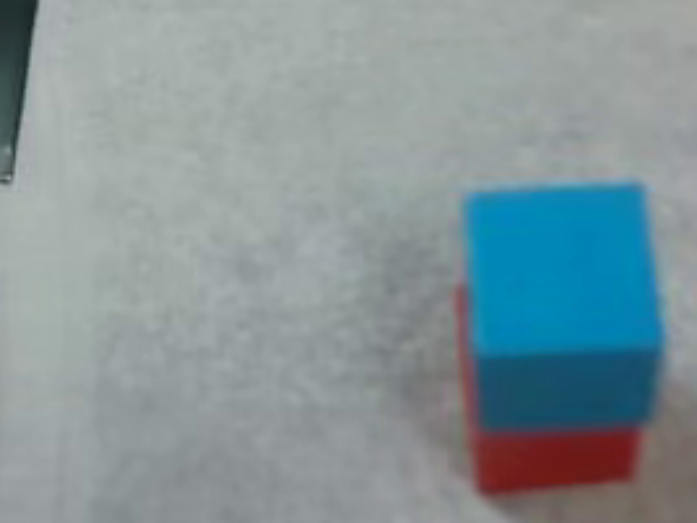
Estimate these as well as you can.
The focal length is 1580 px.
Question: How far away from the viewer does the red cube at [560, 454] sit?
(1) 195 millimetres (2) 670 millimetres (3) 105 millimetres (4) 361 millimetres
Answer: 4

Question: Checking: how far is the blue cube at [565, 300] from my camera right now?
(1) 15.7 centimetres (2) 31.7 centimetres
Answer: 2

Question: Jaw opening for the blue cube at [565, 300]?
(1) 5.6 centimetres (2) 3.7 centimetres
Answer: 2

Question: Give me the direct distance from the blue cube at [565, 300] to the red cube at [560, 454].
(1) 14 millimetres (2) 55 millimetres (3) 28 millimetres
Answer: 2

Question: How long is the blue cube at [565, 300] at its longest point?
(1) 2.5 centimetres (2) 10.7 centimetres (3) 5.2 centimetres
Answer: 3

